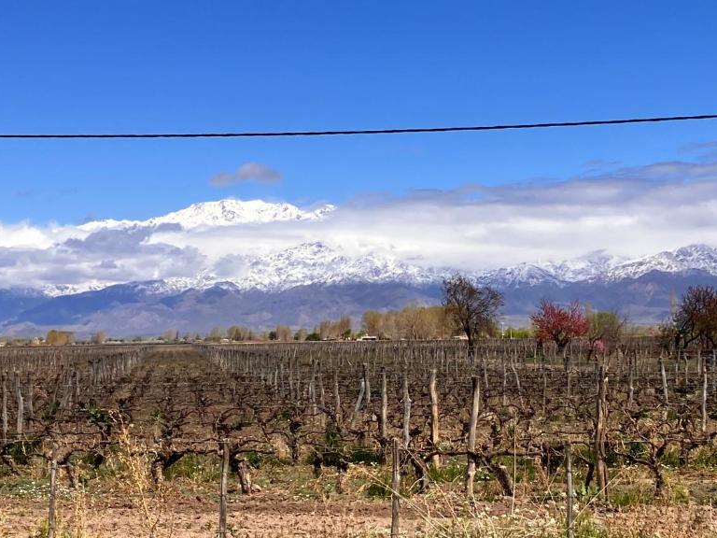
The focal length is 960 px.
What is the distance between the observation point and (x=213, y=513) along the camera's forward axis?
47.1 feet

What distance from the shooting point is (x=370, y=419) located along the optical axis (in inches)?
906

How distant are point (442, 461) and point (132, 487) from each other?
9223 mm

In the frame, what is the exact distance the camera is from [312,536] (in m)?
11.3

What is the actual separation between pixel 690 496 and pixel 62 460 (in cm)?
1078

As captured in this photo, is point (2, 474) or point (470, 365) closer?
point (2, 474)

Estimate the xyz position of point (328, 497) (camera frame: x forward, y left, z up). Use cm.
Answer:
(1524, 48, -363)

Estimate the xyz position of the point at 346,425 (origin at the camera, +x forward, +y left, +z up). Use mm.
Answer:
(23299, 281, -3807)

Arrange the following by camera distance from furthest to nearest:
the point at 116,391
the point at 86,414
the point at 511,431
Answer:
the point at 116,391 → the point at 86,414 → the point at 511,431

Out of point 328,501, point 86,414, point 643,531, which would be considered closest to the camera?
point 643,531

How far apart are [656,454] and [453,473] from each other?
3.74m

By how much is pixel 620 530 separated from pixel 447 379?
24.2 m

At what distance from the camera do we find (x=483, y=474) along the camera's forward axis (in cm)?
1701

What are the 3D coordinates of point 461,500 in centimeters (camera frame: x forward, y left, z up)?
(1136, -123, -276)

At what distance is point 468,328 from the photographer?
248ft

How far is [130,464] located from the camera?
1037 cm

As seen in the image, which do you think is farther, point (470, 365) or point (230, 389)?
point (470, 365)

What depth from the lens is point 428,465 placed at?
17695mm

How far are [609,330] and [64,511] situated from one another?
68.5m

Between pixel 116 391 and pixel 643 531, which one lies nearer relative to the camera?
pixel 643 531

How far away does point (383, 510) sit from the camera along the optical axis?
46.5 ft

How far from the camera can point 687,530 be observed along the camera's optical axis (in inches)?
406

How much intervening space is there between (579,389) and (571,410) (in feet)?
15.6
